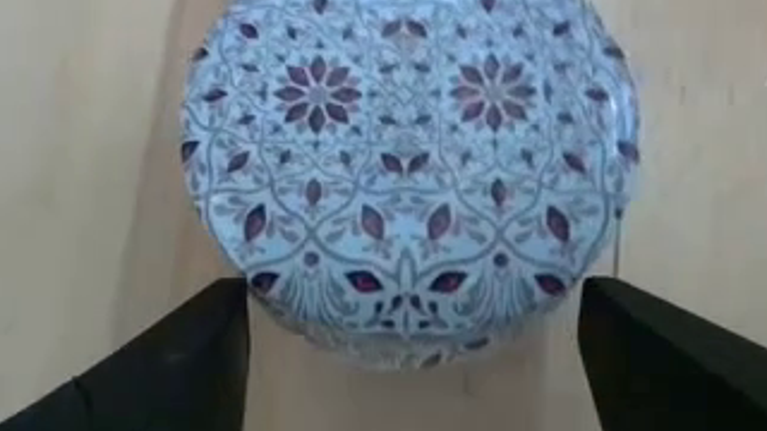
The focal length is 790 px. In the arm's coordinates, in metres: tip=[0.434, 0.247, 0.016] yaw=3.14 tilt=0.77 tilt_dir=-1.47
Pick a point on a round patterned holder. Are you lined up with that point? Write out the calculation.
Round patterned holder: at (413, 106)
Going straight down, the gripper lands at: (433, 321)
Gap right in the image ≈ -0.001 m
Gap up in the image ≈ 0.022 m
Image right, in the arm's axes = (cos(yaw), sin(yaw)) = (cos(3.14), sin(3.14)) = (-1.000, 0.002)
Image up, in the arm's axes = (-sin(yaw), cos(yaw)) = (-0.002, -1.000)
Move = gap right × image right + gap up × image up = -0.001 × (-1.000, 0.002) + 0.022 × (-0.002, -1.000) = (0.001, -0.022) m
Target = tip + move = (0.434, 0.247) + (0.001, -0.022) = (0.435, 0.225) m
Distance to move = √(0.001² + (-0.022)²) = 0.022 m
Lined up (within 0.02 m)? 0.022 ≥ 0.02, so no
